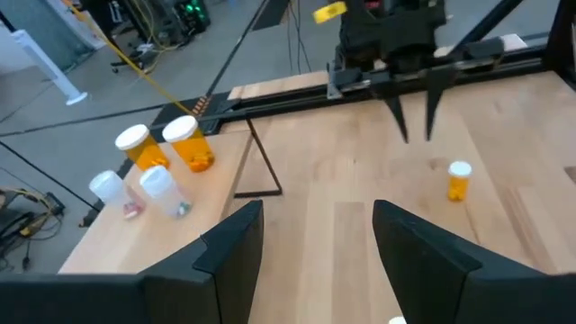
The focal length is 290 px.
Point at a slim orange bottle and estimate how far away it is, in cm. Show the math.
Pixel: (181, 133)
Edge pixels: (175, 120), (201, 171)
Span in pixels = √((201 - 175)² + (171 - 120)²) = 57 px
True span ≈ 7.5 cm
Distance from the camera = focal length × true span / span in pixels = 290 × 7.5 / 57 = 38.2 cm
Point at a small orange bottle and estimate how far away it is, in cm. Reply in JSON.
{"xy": [461, 169], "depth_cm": 38.5}
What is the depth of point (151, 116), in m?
2.810
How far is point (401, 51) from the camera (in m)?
0.313
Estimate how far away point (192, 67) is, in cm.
341.0
